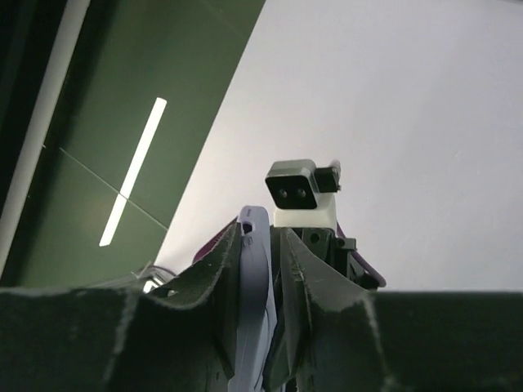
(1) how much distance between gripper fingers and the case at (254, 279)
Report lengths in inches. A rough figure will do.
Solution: 1
